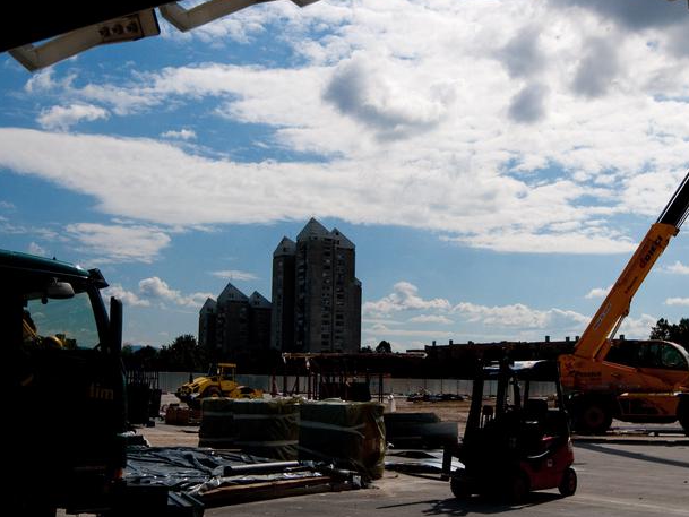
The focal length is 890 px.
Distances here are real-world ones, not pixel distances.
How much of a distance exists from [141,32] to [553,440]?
10.1 m

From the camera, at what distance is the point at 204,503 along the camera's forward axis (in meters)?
12.2

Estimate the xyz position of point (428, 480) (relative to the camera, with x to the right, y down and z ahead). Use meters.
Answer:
(1.65, 4.38, 17.49)

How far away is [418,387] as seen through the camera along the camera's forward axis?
70660 mm

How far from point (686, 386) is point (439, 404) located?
23.4 meters

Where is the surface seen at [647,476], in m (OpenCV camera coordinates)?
(6.41, 4.61, 18.70)

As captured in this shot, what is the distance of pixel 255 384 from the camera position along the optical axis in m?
65.0

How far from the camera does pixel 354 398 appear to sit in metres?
32.3

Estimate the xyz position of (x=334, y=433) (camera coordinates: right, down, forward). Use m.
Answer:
(-0.19, 3.34, 16.88)

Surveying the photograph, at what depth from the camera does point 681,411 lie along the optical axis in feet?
99.1

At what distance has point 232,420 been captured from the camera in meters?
19.6

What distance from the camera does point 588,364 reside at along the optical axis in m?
30.7

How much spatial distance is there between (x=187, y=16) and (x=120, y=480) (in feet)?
16.3

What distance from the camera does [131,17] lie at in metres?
7.28

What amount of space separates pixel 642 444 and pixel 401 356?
45.8 ft

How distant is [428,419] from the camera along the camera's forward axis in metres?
24.2
